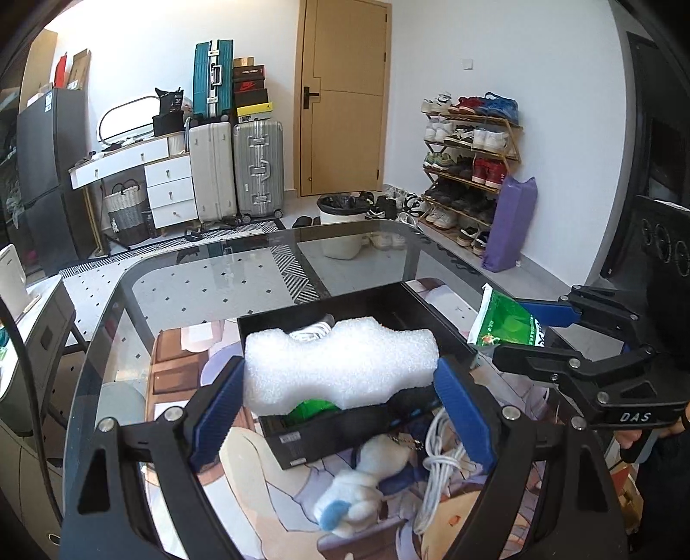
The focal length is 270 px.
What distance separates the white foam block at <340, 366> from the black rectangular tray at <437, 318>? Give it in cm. 15.5
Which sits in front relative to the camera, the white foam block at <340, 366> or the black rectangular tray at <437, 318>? white foam block
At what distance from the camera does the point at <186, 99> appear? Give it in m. 1.261
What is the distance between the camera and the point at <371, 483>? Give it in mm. 146
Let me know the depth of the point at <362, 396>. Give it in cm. 10.7
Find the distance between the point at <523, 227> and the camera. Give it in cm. 127.6
